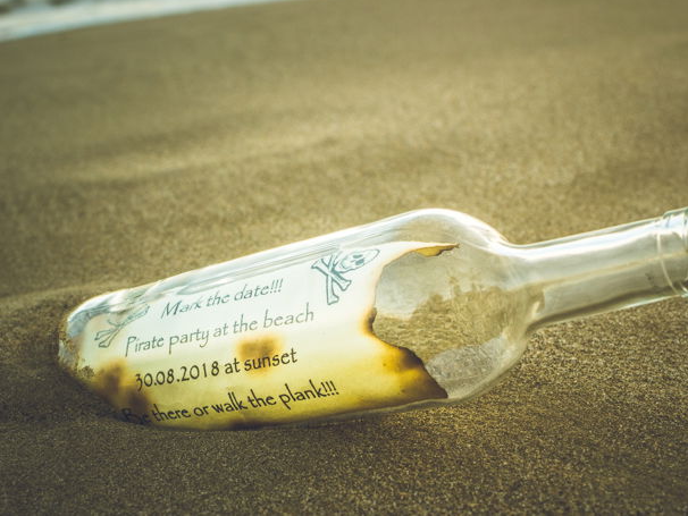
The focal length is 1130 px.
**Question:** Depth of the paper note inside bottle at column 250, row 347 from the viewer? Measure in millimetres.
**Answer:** 430 millimeters

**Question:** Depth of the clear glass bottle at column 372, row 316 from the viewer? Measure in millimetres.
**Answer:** 423 millimeters

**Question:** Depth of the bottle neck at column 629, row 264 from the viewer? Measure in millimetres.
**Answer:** 421 millimeters

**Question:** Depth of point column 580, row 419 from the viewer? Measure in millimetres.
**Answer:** 455 millimeters

